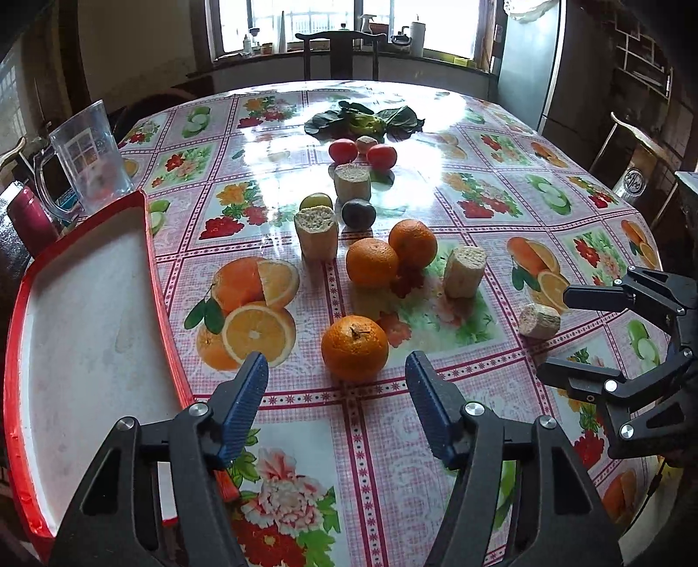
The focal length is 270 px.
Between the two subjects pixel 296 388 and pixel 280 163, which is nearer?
pixel 296 388

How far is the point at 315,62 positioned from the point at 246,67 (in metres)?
0.390

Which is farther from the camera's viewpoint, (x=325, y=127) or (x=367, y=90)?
(x=367, y=90)

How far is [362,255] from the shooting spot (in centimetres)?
16.2

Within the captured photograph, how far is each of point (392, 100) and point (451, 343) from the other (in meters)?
0.449

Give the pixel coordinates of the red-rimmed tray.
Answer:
(102,312)

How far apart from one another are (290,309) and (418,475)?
125mm

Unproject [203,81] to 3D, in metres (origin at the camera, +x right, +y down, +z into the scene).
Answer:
(-0.757, -1.176, 1.070)

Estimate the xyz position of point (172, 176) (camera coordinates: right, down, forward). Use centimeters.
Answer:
(-22.0, -14.8, 29.2)

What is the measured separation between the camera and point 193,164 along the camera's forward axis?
0.305 m

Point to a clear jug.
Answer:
[89,158]

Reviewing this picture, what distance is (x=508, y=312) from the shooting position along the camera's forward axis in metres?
0.167

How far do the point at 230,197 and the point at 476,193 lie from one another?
267mm

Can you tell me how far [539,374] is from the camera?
0.114 m

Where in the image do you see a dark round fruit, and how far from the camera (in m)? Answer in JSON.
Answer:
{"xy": [358, 214], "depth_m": 0.204}

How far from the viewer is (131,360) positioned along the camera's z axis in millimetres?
140

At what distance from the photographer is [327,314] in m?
0.168

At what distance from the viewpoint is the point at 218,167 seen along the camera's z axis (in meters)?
0.295

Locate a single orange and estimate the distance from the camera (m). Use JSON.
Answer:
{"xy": [354, 347], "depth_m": 0.125}

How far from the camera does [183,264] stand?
0.195 meters

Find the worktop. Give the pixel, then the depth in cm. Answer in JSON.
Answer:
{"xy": [480, 144], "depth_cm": 33.9}

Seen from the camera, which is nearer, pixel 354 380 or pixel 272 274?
pixel 354 380
